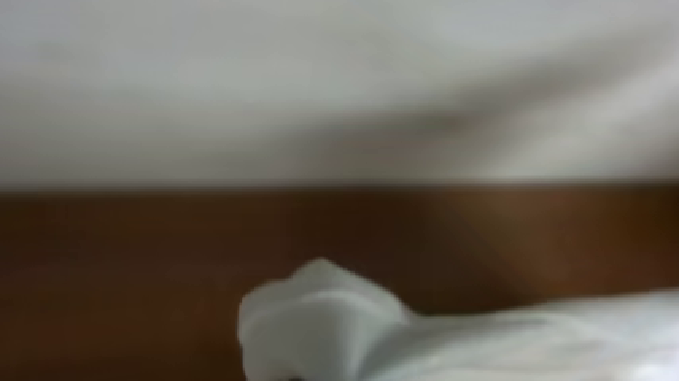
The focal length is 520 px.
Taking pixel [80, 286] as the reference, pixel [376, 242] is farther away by 15.1 cm.
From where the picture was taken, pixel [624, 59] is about 52.8 cm away.
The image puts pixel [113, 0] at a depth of 32.2 cm.
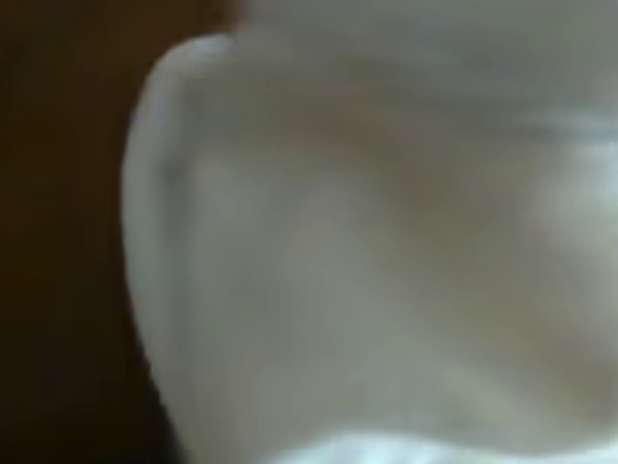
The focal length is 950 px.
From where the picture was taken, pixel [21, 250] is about 7.4 cm away.
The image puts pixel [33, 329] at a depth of 7.7 cm.
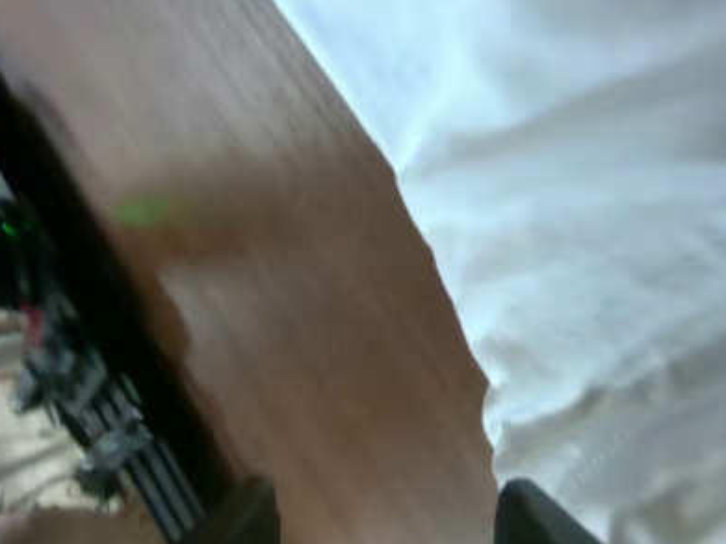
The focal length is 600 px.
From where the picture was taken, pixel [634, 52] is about 16.2 cm away.
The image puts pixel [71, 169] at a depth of 36.2 cm.
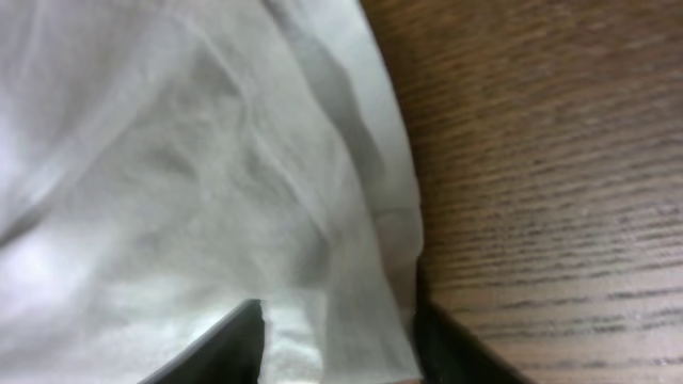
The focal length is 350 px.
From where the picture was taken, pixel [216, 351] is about 6.4 cm away.
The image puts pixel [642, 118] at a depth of 7.1 cm.
